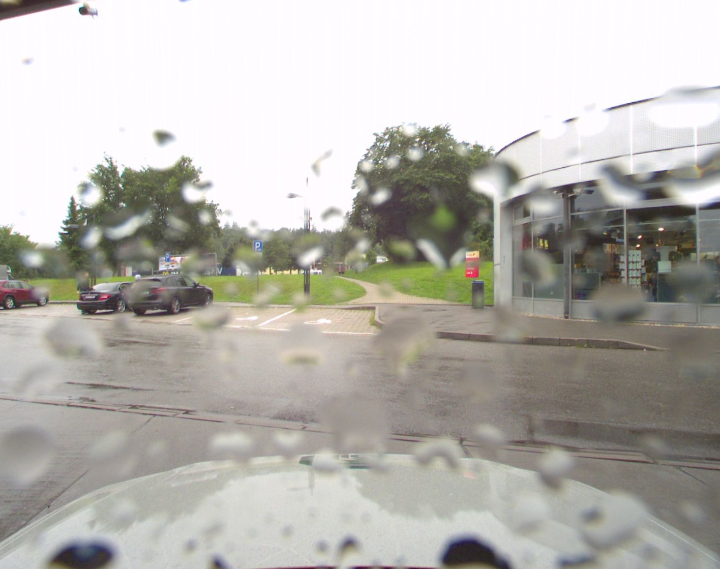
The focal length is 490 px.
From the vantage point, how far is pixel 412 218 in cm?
4688

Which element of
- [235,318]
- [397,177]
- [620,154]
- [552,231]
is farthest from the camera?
[397,177]

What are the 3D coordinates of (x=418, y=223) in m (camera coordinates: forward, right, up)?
(47.71, 5.53, 5.81)

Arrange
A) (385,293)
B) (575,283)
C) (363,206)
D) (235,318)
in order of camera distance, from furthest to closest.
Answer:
(363,206), (385,293), (235,318), (575,283)

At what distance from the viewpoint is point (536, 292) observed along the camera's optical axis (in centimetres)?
1551

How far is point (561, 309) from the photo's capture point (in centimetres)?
1455

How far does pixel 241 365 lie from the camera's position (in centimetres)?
812

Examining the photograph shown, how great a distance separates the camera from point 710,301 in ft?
40.5

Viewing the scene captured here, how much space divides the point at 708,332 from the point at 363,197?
35.1 metres

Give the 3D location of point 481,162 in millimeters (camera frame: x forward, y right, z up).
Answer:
(43791, 10562, 10583)

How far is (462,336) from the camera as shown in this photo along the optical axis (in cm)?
1100

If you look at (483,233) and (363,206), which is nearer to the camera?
(483,233)

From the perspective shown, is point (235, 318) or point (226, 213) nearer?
point (235, 318)

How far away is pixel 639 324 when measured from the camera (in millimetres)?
12210

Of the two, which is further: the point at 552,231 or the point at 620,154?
the point at 552,231

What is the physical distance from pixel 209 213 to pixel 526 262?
4358cm

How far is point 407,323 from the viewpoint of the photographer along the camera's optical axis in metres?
13.0

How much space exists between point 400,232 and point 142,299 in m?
32.9

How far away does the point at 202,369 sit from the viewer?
7.88 metres

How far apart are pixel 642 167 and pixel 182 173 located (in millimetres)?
48896

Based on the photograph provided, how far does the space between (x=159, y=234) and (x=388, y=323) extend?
48896mm

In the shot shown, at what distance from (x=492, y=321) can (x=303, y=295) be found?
1405 cm

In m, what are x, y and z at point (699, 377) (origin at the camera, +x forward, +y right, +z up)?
(7.25, 4.75, -1.28)
